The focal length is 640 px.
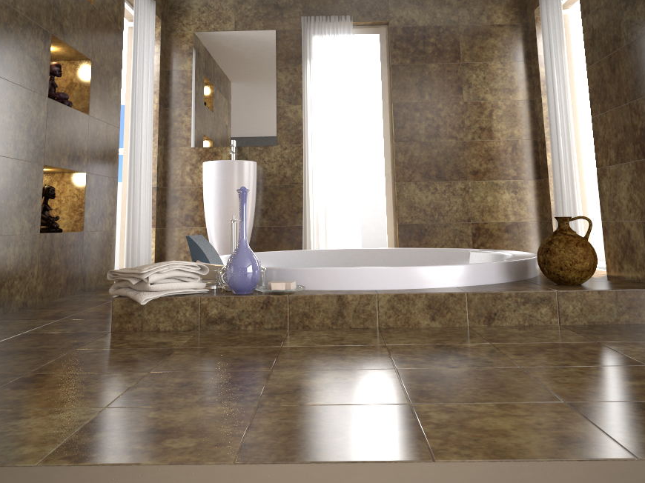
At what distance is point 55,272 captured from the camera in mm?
3572

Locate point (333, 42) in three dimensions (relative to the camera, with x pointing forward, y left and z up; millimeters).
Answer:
(5612, -106, 1787)

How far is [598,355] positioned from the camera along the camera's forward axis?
195 centimetres

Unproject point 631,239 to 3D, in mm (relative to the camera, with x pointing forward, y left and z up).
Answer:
(4054, -1899, 19)

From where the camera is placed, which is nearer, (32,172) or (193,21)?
(32,172)

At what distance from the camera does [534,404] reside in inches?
58.3

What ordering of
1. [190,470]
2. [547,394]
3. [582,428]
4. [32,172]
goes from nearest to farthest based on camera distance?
[190,470]
[582,428]
[547,394]
[32,172]

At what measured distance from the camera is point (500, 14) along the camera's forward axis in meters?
5.61

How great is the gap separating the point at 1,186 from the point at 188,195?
2812 millimetres

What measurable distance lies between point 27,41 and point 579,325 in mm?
2795

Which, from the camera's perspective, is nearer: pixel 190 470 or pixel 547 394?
pixel 190 470

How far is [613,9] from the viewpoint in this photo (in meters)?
3.91

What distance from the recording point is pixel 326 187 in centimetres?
568

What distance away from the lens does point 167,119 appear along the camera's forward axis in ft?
18.7

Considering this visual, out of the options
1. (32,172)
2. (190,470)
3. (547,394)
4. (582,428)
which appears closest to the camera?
(190,470)

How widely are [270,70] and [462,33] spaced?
1.79m

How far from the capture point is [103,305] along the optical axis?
333 centimetres

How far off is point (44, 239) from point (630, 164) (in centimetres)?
341

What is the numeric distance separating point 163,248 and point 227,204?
84cm

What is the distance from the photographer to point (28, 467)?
1177 mm

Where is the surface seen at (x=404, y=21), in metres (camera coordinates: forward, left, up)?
(5.63, -0.76, 1.99)

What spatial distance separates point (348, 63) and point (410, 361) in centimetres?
415

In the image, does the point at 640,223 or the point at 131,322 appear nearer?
the point at 131,322
